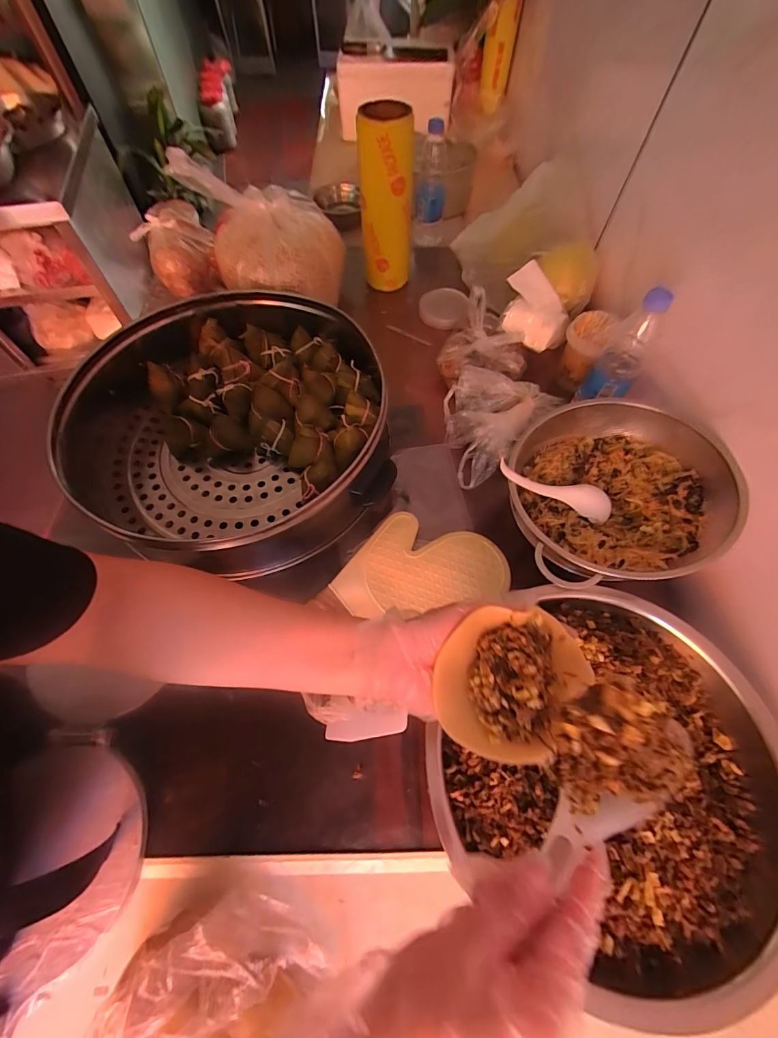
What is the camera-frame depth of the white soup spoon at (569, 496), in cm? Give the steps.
Opposite edges: (502, 459), (611, 513)
Actual size across the line of sight ≈ 15.5 cm
Size in the image = sqrt((611 - 502)^2 + (513 - 459)^2) = 122 px
Focal length ≈ 390 px
Depth = focal length * actual size / size in the image = 390 * 15.5 / 122 = 49.5 cm
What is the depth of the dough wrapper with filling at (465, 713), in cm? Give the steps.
Opposite edges: (432, 680), (594, 680)
Actual size across the line of sight ≈ 12.8 cm
Size in the image = 594 - 432 = 162 px
Depth = focal length * actual size / size in the image = 390 * 12.8 / 162 = 30.8 cm
